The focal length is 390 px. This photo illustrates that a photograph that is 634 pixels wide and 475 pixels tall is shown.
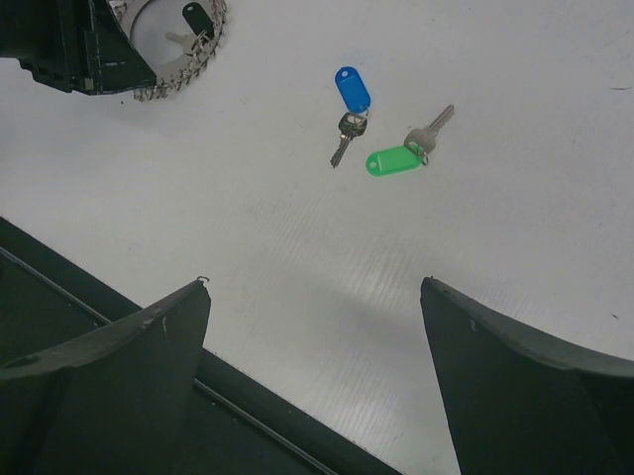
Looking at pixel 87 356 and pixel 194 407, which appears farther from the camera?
pixel 194 407

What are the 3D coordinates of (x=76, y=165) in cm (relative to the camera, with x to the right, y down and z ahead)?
(-26.7, -8.5, 42.3)

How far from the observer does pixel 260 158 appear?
366 mm

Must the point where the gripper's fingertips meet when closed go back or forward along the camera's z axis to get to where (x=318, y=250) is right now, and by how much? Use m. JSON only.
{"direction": "forward", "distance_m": 0.191}

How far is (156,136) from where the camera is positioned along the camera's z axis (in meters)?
0.401

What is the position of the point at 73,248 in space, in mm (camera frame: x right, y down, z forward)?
(-262, 7, 411)

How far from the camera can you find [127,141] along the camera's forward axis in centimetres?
40.9

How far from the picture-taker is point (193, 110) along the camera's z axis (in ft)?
1.288

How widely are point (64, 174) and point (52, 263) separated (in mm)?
99

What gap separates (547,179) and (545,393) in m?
0.281

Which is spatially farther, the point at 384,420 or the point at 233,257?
the point at 233,257

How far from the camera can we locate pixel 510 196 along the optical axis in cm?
30.6

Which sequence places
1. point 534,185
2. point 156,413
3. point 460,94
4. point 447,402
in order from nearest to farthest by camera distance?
1. point 156,413
2. point 447,402
3. point 534,185
4. point 460,94

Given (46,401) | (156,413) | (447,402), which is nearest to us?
(46,401)

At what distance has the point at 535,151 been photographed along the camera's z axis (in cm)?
30.6

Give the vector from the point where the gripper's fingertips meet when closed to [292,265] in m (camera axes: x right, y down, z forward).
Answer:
(-0.021, 0.003, 0.196)

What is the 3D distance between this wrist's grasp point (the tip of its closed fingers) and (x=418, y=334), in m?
0.190

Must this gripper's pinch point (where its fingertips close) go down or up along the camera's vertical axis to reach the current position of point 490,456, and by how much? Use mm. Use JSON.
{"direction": "down", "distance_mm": 34}

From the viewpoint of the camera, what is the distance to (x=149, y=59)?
1.362 feet

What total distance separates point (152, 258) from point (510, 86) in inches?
14.25

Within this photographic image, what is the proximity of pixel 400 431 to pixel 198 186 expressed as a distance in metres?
0.286

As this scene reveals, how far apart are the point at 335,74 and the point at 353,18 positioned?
5.8 cm

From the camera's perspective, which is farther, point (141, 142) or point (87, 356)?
point (141, 142)

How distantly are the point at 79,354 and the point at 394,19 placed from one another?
0.373 metres

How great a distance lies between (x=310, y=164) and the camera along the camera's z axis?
1.158 feet

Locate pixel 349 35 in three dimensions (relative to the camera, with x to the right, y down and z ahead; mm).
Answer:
(29, -194, 359)

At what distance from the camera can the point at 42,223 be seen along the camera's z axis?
1.399ft
